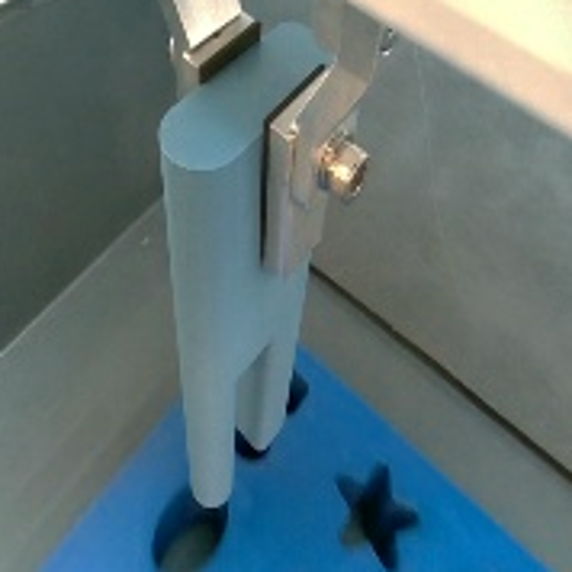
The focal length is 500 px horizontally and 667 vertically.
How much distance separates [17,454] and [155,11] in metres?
0.257

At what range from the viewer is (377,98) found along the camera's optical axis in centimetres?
39.2

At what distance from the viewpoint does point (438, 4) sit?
0.238ft

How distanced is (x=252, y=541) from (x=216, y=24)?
192mm

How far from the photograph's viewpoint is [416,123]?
38.3 centimetres

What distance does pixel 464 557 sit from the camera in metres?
0.264

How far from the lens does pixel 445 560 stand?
262mm

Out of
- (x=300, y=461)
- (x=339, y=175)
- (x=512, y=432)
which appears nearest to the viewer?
(x=339, y=175)

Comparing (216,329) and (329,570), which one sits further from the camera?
(329,570)

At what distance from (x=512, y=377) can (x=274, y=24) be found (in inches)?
10.82

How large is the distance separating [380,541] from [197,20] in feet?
0.819

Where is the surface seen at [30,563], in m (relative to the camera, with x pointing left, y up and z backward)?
(0.146, -0.120, -0.267)

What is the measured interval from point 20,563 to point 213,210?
0.242 meters

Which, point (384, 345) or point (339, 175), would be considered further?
point (384, 345)

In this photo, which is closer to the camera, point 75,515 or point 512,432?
point 75,515

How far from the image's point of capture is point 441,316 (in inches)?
14.85

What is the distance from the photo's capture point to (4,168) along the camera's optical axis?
0.992 ft

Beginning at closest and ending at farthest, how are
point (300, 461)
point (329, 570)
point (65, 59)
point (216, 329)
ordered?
point (216, 329)
point (329, 570)
point (300, 461)
point (65, 59)

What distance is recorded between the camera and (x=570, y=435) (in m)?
0.351

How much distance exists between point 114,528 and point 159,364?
0.119 meters

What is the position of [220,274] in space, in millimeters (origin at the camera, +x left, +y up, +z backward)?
(17, 2, -128)

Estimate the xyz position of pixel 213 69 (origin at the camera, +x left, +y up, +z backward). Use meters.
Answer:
(0.018, 0.040, -0.123)

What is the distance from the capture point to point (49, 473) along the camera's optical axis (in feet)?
0.967
